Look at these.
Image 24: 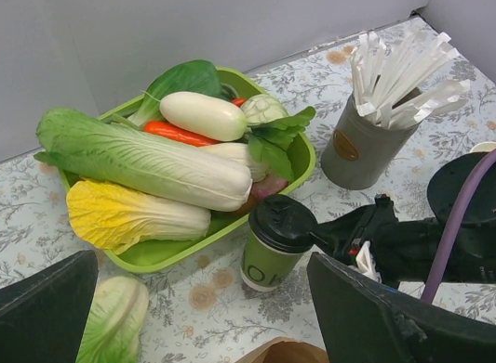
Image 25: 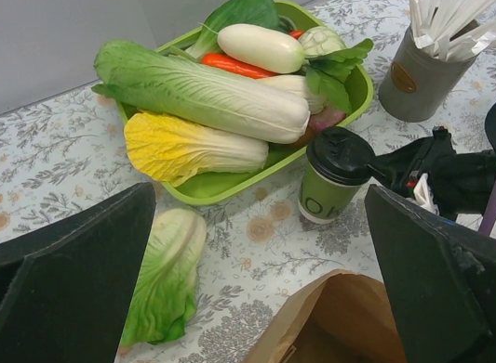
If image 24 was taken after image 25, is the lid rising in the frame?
No
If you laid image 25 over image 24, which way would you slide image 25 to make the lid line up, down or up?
Down
